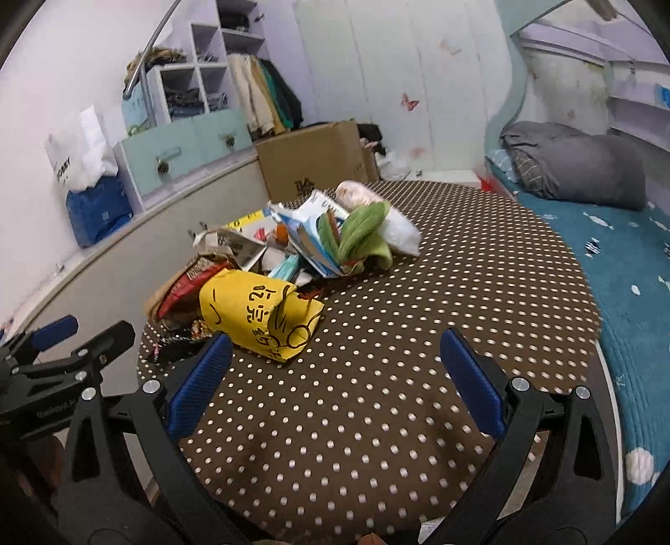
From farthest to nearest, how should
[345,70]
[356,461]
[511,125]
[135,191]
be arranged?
[345,70] > [511,125] > [135,191] > [356,461]

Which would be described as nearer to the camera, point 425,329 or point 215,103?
point 425,329

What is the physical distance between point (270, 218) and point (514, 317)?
33.3cm

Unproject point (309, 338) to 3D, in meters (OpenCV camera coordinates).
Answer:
(-0.022, 0.064, 0.204)

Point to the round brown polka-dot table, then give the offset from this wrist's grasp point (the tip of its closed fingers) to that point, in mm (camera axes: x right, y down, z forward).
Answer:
(460, 293), offset (110, -6, 81)

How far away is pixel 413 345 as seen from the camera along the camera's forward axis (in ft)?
0.584

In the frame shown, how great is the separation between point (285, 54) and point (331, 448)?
1987 millimetres

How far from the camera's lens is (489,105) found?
1.234 metres

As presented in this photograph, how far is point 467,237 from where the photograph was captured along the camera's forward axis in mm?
285

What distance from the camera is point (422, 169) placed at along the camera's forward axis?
1.631m

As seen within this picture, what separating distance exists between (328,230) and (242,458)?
8.55 inches

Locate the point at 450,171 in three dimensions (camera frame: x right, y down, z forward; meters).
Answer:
(0.765, -0.586, 1.546)

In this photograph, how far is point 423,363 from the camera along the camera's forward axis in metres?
0.162

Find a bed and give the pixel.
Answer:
(629, 259)

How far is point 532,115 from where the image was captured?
1.129 m

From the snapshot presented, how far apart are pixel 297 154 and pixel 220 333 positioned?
1.154 meters

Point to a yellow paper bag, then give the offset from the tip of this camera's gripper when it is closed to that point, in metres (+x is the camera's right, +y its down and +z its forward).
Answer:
[255,312], offset (-0.057, 0.000, 0.042)

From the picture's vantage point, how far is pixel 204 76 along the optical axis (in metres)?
0.980

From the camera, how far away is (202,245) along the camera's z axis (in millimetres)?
270

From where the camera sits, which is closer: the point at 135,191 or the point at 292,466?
the point at 292,466
